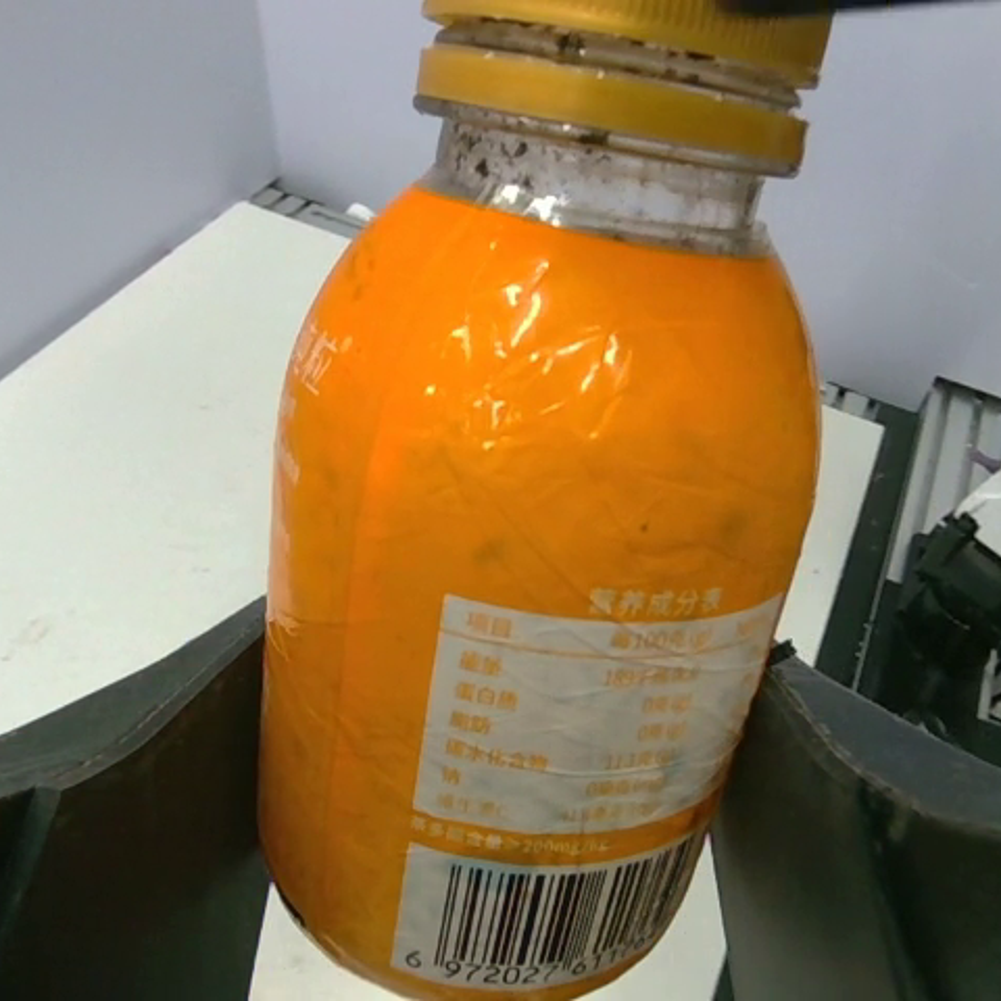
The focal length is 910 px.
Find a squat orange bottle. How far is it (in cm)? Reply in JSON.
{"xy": [551, 416], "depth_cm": 7.9}
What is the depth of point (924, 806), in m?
0.066
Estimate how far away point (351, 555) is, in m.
0.087
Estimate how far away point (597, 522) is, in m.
0.081
